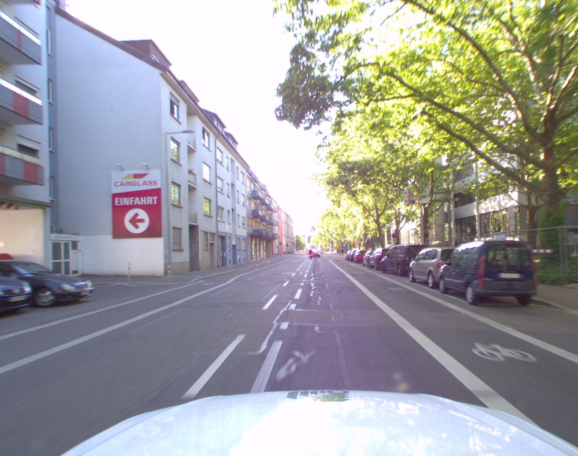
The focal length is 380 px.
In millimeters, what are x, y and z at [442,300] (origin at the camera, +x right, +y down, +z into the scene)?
(4426, 2056, 10588)

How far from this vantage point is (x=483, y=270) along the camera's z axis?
9.68 meters

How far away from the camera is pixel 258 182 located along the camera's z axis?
61.3m

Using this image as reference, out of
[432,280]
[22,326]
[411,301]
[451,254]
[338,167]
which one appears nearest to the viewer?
[22,326]

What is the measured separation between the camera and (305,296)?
11932 mm

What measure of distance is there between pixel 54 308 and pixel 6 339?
4.24 meters

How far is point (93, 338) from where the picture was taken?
708cm

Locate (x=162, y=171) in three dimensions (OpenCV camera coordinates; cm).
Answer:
(-748, -328, 2350)

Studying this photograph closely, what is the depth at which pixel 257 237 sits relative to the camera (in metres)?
58.5

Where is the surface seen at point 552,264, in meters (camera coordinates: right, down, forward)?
(10.45, 1.44, 14.36)

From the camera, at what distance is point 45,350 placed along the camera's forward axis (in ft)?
20.5

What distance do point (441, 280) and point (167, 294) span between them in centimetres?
977

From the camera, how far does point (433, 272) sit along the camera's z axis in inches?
566

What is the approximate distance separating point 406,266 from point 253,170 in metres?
39.5

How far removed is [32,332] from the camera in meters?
7.99

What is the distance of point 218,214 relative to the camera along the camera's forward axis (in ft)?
122

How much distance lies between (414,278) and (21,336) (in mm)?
14405

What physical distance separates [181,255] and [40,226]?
26.2 ft

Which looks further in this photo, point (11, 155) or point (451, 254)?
point (11, 155)

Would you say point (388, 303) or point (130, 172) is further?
point (130, 172)

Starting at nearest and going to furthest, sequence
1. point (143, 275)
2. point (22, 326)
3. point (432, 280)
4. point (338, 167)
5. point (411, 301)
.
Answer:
1. point (22, 326)
2. point (411, 301)
3. point (432, 280)
4. point (143, 275)
5. point (338, 167)

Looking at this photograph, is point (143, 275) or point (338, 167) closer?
point (143, 275)

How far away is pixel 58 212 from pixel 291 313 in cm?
2045
